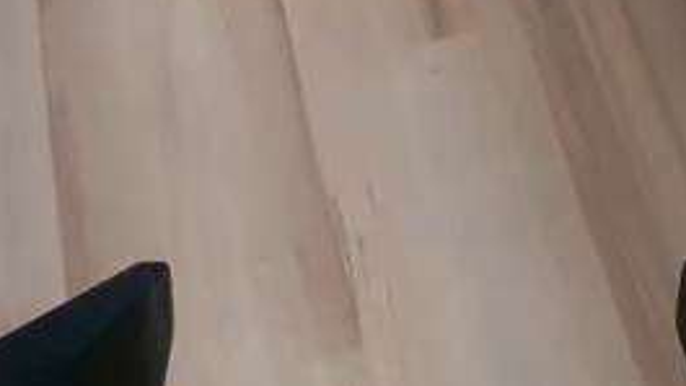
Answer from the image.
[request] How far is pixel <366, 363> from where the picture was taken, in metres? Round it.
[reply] approximately 0.38 m
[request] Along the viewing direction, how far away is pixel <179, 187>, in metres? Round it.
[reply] approximately 0.43 m
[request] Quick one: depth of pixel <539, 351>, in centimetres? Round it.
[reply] approximately 37 cm
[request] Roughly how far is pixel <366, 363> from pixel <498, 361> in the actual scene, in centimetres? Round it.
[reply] approximately 6 cm
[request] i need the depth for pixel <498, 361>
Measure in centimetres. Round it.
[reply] approximately 37 cm
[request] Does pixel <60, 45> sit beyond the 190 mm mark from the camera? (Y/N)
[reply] Y
